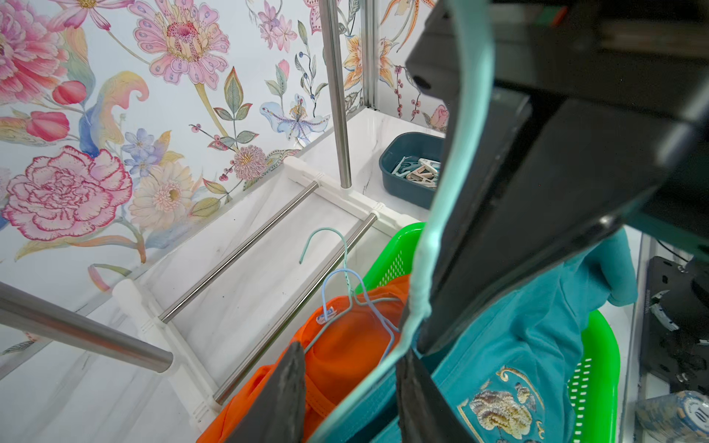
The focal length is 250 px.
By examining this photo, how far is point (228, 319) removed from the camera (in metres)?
0.407

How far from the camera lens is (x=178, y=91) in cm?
45.5

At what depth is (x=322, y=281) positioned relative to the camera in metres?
0.402

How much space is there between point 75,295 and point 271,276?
14.02 inches

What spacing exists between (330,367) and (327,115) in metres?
0.684

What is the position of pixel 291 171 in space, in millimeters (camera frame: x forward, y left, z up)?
(592, 143, 99)

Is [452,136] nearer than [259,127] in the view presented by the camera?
Yes

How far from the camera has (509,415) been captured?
219 mm

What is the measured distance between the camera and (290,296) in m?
0.425

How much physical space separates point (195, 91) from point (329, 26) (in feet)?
1.036

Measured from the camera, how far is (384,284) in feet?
1.134

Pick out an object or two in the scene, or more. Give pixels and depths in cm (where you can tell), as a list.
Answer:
- visible clothespins (418, 172): 57.8 cm
- orange garment (345, 353): 26.3 cm
- mint hanger (424, 268)

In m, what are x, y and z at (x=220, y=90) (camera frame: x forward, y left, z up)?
(0.509, 0.267, 0.241)

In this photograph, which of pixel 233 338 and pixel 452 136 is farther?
pixel 233 338

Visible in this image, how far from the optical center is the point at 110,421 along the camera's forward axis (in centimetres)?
33.2

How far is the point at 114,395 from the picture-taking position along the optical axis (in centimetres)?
35.0

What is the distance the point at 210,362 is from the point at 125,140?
0.372m

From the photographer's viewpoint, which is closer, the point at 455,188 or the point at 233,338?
the point at 455,188
